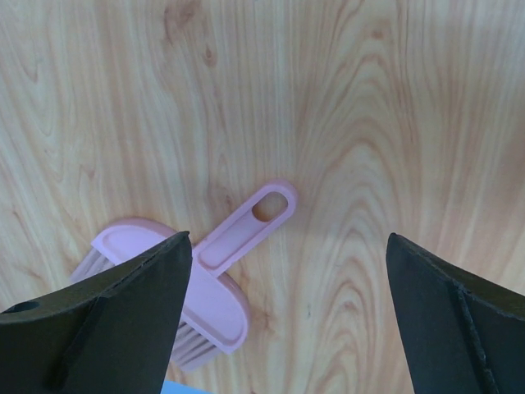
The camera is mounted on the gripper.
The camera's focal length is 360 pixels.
the pale pink plastic hand brush separation from fingertips (centimetres) = 12.4
lateral gap from the gripper to the handle (centimetres) = left 2.6
the handle forward distance from tips along the gripper's axis (centimetres) = 3.2
